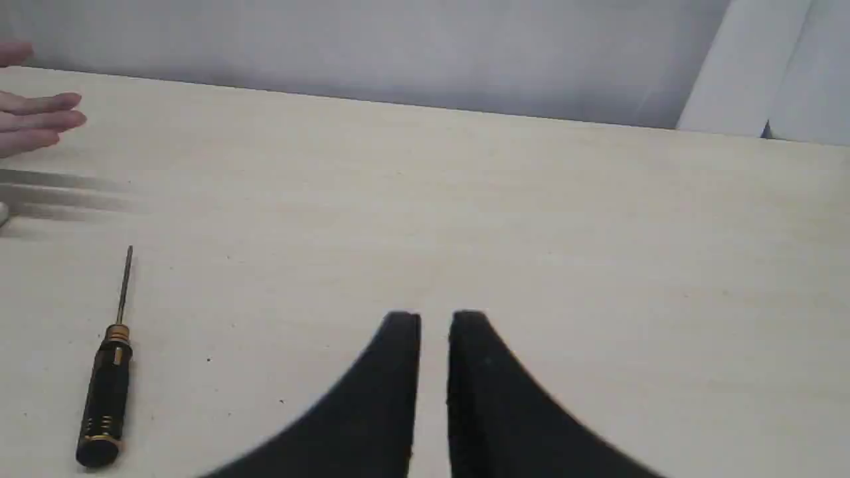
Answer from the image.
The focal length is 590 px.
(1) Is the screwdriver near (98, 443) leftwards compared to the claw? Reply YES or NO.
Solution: YES
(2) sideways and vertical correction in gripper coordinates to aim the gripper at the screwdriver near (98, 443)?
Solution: left by 15.2 centimeters / down by 12.3 centimeters
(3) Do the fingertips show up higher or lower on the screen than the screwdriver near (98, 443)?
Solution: higher
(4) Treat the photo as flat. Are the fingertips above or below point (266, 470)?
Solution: above
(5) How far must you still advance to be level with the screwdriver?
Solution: 11.1 centimeters
